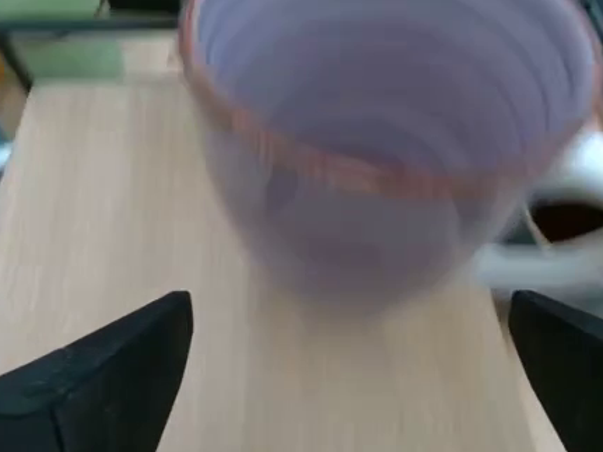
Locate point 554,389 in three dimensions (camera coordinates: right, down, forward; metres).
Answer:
(0.051, 0.033, 0.089)

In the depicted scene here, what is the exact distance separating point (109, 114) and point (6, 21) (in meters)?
0.053

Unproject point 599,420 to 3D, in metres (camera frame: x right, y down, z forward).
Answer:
(0.052, 0.034, 0.077)

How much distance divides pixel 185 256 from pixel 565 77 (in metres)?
0.138

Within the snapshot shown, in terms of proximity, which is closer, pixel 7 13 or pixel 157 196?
pixel 157 196

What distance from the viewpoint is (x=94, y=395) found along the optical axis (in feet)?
0.223

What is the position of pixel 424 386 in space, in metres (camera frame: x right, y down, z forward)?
(0.043, 0.056, 0.157)

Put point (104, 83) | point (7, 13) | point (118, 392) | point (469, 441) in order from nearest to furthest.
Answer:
point (118, 392) < point (469, 441) < point (104, 83) < point (7, 13)

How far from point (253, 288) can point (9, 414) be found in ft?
0.395

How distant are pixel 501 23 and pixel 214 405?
0.470 feet

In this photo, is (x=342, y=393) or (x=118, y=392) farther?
(x=342, y=393)

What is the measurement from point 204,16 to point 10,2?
324mm

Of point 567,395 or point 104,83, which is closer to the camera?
point 567,395

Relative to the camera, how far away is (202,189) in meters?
0.195

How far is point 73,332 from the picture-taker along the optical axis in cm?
16.2

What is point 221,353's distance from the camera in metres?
0.160

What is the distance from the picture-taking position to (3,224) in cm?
18.3

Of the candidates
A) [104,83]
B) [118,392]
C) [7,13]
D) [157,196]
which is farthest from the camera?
[7,13]

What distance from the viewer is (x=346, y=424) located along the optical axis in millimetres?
150

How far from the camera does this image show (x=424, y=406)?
15.3cm

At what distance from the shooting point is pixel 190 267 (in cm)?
17.6

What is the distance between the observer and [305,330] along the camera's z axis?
6.51 inches
